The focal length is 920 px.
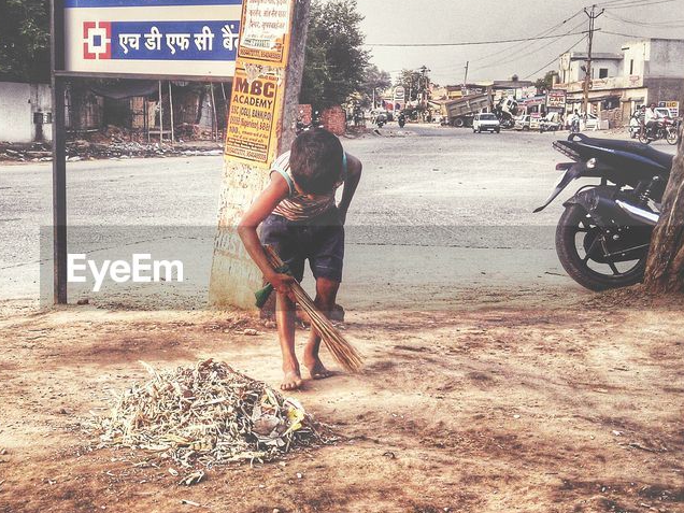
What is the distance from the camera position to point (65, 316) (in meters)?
6.05

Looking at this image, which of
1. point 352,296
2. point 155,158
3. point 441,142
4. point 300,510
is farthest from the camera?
point 441,142

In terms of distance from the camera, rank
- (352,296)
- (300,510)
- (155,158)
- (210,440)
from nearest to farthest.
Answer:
(300,510), (210,440), (352,296), (155,158)

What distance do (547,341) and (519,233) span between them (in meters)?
5.45

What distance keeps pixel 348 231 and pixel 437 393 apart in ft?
21.9

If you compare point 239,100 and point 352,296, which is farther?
point 352,296

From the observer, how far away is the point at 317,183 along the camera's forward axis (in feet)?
14.2

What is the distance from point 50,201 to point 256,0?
26.9ft

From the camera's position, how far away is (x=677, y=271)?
668cm

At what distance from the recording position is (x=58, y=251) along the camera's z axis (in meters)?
6.60

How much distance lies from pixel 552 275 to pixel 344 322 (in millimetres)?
2867

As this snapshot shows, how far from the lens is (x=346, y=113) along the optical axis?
191 ft

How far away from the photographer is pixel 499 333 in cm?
567

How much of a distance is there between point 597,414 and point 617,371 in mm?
861

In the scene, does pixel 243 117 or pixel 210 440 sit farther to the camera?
pixel 243 117

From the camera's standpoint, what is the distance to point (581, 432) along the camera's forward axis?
12.7ft

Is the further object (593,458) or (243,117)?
(243,117)

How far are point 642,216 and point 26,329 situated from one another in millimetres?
4472

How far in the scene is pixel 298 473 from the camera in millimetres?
3303

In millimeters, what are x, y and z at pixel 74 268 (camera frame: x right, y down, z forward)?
(-2402, 106, 8098)

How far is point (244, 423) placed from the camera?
3.64m

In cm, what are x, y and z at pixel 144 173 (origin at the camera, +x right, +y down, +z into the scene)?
(-428, -180, 1972)

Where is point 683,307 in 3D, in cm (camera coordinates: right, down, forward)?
(226, 34, 642)
